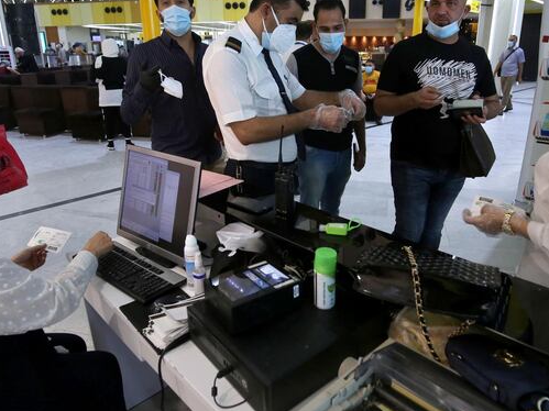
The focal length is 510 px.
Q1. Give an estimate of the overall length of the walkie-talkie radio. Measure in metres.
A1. 0.27

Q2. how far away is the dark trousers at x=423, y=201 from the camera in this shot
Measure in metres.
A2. 2.09

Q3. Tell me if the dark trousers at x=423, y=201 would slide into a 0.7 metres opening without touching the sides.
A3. Yes.

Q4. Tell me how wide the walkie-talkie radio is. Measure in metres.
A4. 0.06

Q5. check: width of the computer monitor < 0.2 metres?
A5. No.

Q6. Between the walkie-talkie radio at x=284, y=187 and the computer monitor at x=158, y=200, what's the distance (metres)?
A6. 0.36

